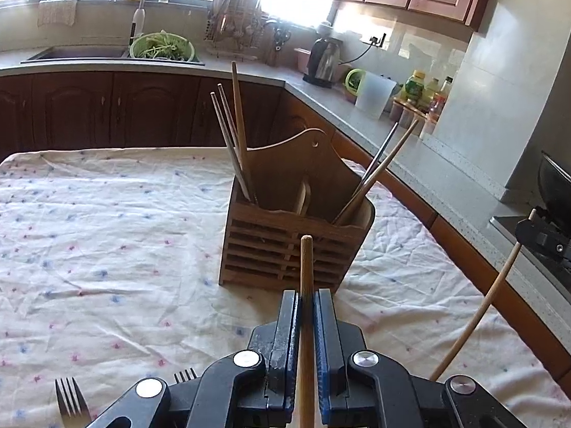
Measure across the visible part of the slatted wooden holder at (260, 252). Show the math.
True size ≈ 14.7 cm
Edges: (229, 202), (374, 218)
Size in the image = √((374 − 229)² + (218 − 202)²) = 146 px
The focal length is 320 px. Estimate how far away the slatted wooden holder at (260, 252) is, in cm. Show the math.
Distance = focal length × true size / size in the image = 320 × 14.7 / 146 = 32.2 cm
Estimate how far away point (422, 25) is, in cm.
118.6
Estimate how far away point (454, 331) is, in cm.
39.7
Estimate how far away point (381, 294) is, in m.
0.426
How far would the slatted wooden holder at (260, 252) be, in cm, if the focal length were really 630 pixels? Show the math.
Distance = focal length × true size / size in the image = 630 × 14.7 / 146 = 63.4 cm
